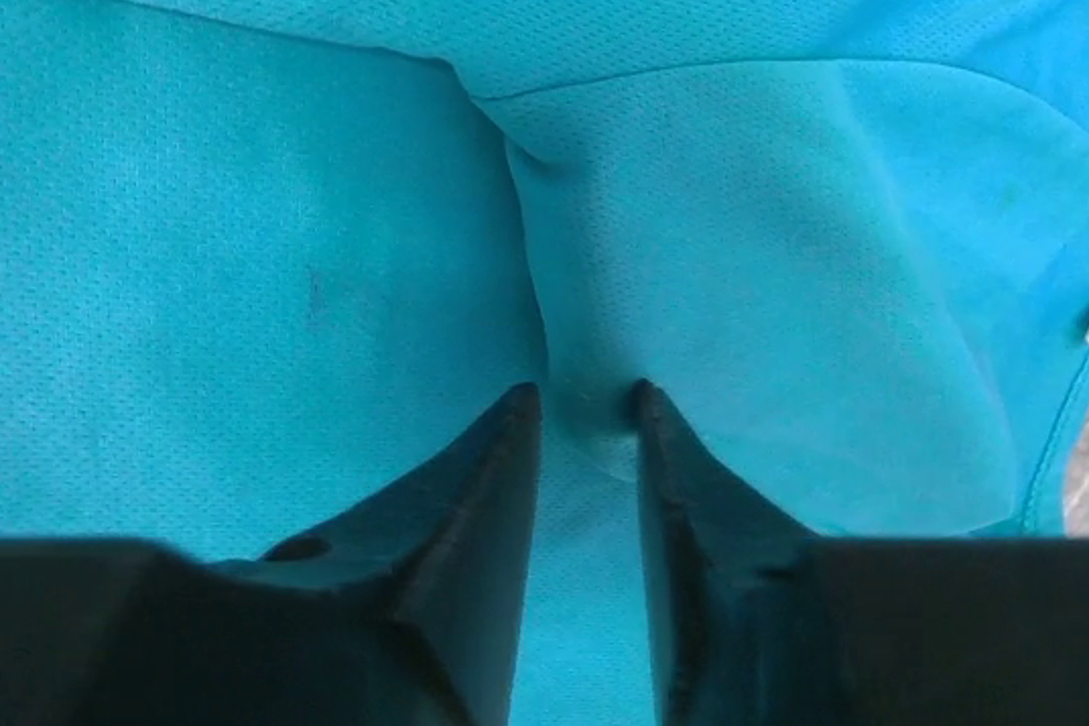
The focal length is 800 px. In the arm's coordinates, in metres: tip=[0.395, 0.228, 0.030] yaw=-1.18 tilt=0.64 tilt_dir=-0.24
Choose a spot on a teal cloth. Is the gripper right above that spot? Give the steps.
Teal cloth: pixel (356, 127)
Spot straight below the gripper: (579, 397)
Gap right in the picture ≈ -0.034 m
Gap up in the picture ≈ 0.051 m
Picture right, in the arm's axes = (cos(yaw), sin(yaw)) = (cos(-1.18), sin(-1.18)) = (0.381, -0.925)
Picture up, in the arm's axes = (-sin(yaw), cos(yaw)) = (0.925, 0.381)
Move = gap right × picture right + gap up × picture up = -0.034 × (0.381, -0.925) + 0.051 × (0.925, 0.381) = (0.034, 0.051) m
Target = tip + move = (0.395, 0.228) + (0.034, 0.051) = (0.429, 0.279) m
Length of the move = √(0.034² + 0.051²) = 0.061 m
Lined up (within 0.02 m)? 0.061 ≥ 0.02, so no
